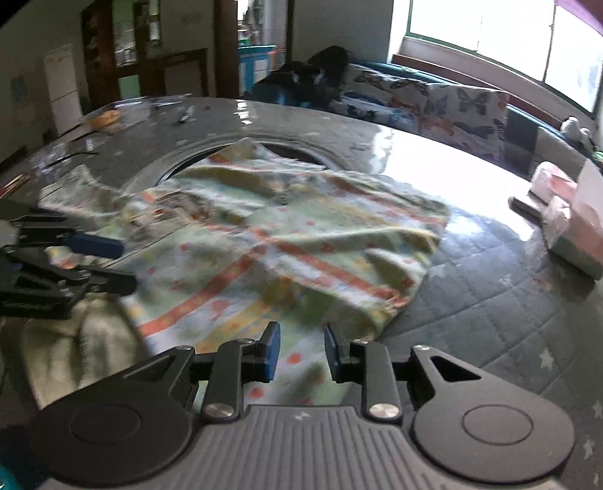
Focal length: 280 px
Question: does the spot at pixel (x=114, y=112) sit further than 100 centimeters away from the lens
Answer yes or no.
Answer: no

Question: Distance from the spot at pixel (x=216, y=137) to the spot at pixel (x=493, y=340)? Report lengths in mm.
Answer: 493 millimeters

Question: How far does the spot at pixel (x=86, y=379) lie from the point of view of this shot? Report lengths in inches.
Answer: 5.5 inches

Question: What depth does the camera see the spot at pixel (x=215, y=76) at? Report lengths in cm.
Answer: 226.8 centimeters

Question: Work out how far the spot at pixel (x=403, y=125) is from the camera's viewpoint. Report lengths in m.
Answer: 1.464 meters

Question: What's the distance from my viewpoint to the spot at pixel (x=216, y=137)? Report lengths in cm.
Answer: 44.5 centimeters

